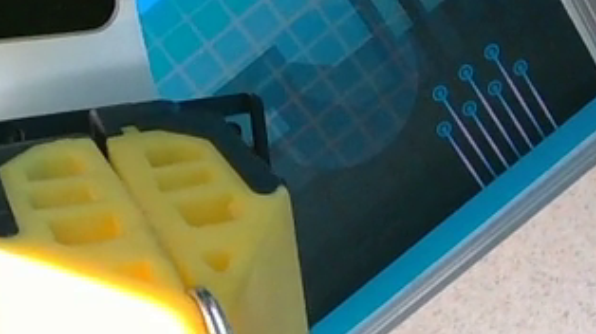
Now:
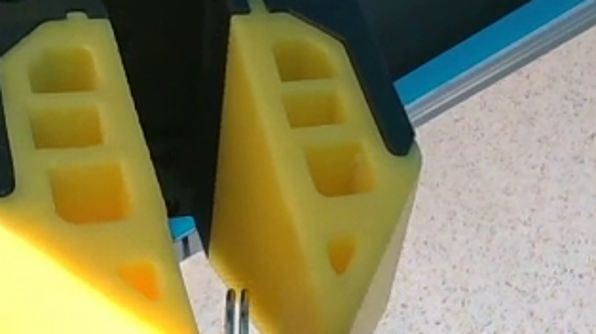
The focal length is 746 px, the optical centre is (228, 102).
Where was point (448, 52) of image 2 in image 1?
[415, 246]
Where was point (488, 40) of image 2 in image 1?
[450, 231]
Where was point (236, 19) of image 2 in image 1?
moved
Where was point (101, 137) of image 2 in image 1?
moved
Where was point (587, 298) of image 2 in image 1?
out of view
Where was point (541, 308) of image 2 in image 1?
out of view
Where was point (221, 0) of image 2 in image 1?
moved
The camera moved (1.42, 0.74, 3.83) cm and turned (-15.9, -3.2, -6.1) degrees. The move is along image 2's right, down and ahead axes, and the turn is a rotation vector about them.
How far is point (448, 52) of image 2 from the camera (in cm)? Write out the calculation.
In image 1: (415, 246)
Lens distortion: small
With the camera's turn undone = (415, 246) rotated by (15.9, 3.2, 6.1) degrees = (451, 59)
Shift in y = 59 − 52 = 7 px, too small to triangulate
Depth by eye ≈ 83.5 cm
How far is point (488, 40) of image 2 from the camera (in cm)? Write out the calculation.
In image 1: (450, 231)
Lens distortion: small
With the camera's turn undone = (450, 231) rotated by (15.9, 3.2, 6.1) degrees = (489, 48)
Shift in y = 48 − 40 = 8 px, too small to triangulate
Depth by eye ≈ 81.5 cm
